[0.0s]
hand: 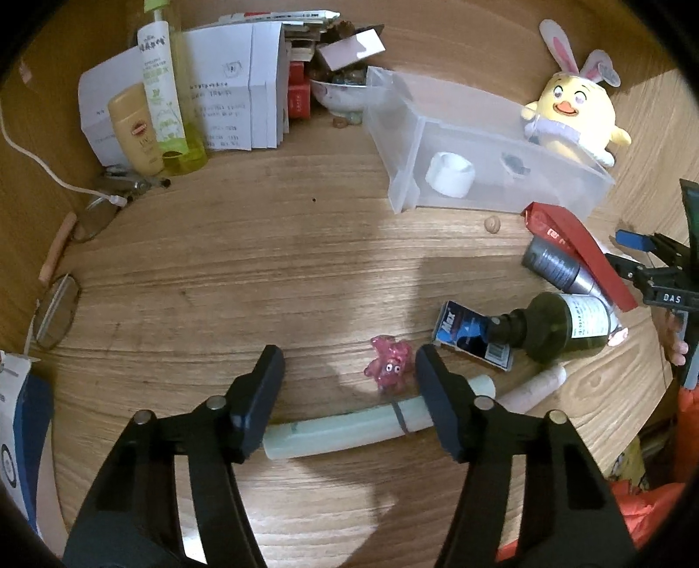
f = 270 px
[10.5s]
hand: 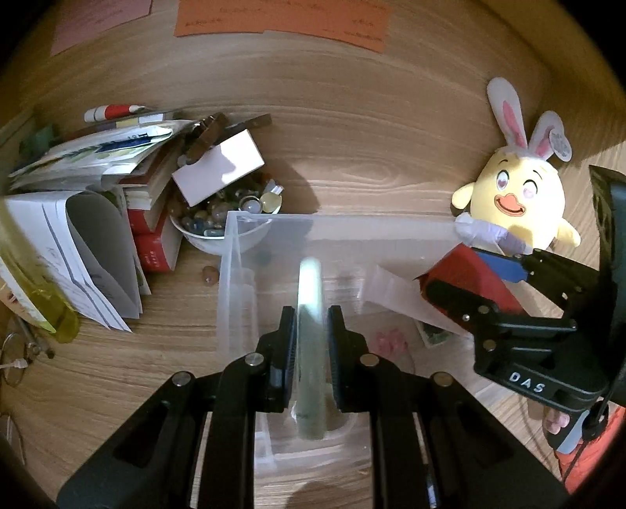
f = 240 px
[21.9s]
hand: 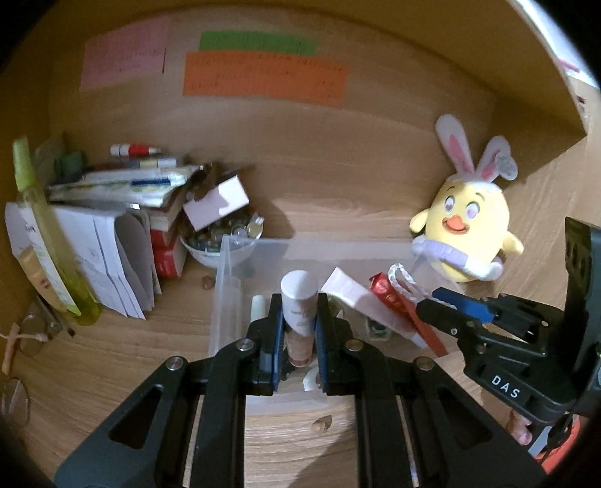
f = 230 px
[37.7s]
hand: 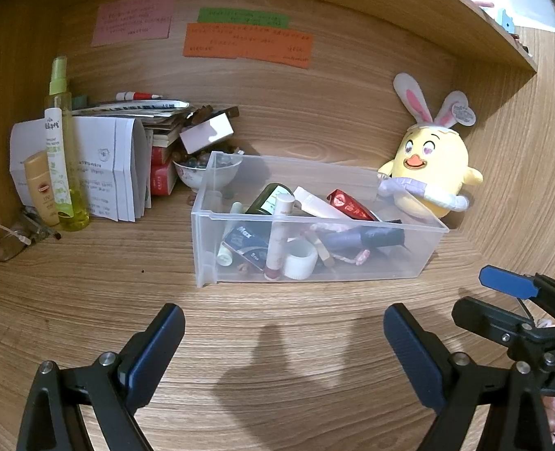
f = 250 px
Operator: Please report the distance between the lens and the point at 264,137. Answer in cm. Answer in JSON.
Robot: {"answer_cm": 42.1}
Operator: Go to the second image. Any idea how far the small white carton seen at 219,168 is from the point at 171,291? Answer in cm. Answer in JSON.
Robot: {"answer_cm": 12.0}
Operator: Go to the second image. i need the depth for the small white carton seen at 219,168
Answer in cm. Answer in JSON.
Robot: {"answer_cm": 17.2}
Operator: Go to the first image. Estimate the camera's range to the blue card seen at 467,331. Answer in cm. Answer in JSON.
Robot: {"answer_cm": 13.4}
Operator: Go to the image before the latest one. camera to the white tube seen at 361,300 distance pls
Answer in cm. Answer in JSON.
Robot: {"answer_cm": 24.6}
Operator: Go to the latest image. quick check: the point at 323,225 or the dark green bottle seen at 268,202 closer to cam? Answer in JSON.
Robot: {"answer": "point at 323,225"}
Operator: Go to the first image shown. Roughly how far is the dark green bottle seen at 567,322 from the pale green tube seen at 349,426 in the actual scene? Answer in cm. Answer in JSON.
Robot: {"answer_cm": 11.8}
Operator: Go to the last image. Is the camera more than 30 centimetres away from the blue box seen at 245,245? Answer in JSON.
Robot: {"answer": false}
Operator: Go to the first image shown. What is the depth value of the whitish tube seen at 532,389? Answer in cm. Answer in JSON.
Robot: {"answer_cm": 10.8}
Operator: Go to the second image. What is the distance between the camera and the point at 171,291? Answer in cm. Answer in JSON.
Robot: {"answer_cm": 19.5}
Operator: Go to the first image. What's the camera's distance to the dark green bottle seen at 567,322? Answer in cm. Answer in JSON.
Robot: {"answer_cm": 10.4}
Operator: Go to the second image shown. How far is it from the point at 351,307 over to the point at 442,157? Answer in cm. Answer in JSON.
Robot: {"answer_cm": 24.9}
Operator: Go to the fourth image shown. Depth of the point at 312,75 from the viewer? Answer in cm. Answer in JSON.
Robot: {"answer_cm": 37.4}
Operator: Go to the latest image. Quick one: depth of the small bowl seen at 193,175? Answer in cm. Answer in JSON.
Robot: {"answer_cm": 33.2}
